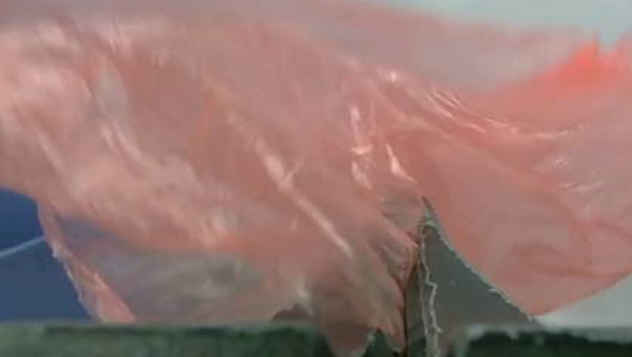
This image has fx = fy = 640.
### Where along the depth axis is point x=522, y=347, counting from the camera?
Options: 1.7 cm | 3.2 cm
3.2 cm

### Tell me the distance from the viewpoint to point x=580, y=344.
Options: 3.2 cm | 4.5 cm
3.2 cm

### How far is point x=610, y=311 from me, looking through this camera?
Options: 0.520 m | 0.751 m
0.751 m

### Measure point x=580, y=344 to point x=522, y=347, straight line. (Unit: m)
0.003 m

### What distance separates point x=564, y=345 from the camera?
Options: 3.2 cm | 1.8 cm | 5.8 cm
3.2 cm

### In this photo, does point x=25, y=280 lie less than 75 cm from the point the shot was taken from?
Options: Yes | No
Yes

